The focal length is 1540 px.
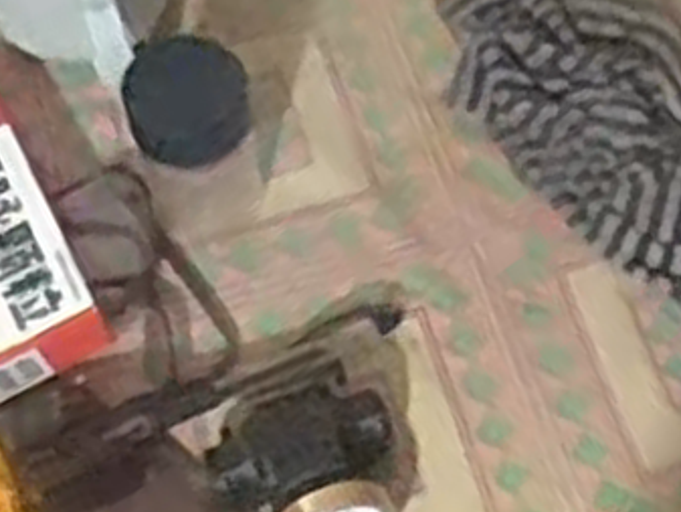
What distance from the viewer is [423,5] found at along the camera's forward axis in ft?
2.346

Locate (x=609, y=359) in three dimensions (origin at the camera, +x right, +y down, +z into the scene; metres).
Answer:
(0.110, 0.042, 0.625)

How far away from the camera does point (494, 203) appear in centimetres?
66.6

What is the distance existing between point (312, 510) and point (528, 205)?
17.6cm

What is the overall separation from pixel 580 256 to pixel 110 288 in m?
0.197

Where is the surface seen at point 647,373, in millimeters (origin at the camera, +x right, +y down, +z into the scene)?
(125, 48, 620)

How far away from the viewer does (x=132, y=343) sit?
0.638m

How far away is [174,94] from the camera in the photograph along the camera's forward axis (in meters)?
0.615

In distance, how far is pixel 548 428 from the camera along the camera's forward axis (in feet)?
2.007

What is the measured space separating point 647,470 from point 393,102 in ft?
0.669

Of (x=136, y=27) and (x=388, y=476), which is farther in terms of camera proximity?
(x=136, y=27)

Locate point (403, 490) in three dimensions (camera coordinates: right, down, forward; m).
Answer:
(0.024, 0.092, 0.600)

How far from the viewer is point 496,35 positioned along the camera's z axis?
692mm

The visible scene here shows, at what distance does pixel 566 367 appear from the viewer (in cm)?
62.6

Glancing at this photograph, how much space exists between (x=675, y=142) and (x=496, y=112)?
8.2 centimetres

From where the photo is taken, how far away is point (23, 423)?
2.039ft

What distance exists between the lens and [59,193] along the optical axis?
2.234 ft

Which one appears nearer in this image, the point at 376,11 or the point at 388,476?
the point at 388,476

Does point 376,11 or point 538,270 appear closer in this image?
point 538,270

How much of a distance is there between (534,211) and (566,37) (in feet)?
0.278

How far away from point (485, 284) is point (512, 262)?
0.052ft
